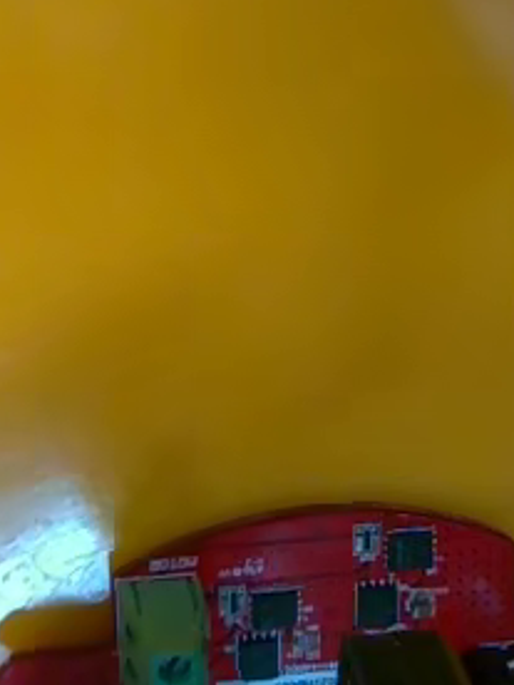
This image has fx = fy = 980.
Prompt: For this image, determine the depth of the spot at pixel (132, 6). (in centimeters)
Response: ~9.4 cm

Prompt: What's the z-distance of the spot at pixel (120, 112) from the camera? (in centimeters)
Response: ~9.9 cm

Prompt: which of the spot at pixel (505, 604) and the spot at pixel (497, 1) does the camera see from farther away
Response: The spot at pixel (505, 604)

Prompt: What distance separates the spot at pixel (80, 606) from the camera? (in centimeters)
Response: ~12.9 cm

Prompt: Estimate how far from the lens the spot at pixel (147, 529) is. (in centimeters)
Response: ~12.5 cm

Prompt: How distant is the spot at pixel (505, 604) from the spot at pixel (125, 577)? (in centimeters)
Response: ~5.2 cm

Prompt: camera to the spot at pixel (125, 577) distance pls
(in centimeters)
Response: ~12.8 cm

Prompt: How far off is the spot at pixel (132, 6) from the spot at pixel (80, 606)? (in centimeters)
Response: ~7.7 cm

